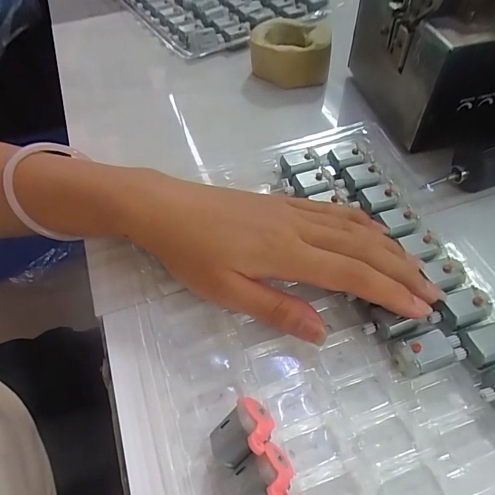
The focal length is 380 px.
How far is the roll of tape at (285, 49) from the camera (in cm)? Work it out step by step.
Opposite edges: (249, 50), (331, 50)
Physical size ≈ 7.4 cm
Size in pixels = 331 − 249 = 82 px
Distance from the camera = focal length × physical size / size in pixels = 380 × 7.4 / 82 = 34.3 cm
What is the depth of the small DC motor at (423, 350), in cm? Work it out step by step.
Opposite edges: (394, 363), (459, 340)
Physical size ≈ 3.6 cm
Size in pixels = √((459 − 394)² + (363 − 340)²) = 69 px
Distance from the camera = focal length × physical size / size in pixels = 380 × 3.6 / 69 = 19.8 cm
